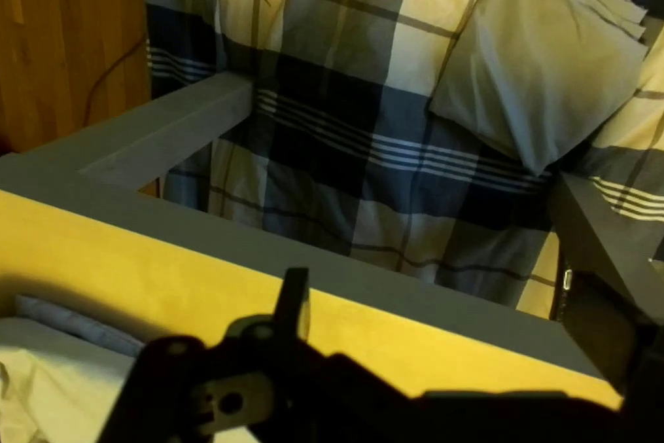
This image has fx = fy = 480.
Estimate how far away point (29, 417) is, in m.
0.361
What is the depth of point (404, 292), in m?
0.324
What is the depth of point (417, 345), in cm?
30.9
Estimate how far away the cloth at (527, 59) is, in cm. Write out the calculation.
Real size ≈ 21.3 cm
Opposite edges: (465, 27), (618, 107)
Size in pixels = √((618 − 465)² + (107 − 27)²) = 173 px
Distance = focal length × real size / size in pixels = 480 × 21.3 / 173 = 59.1 cm
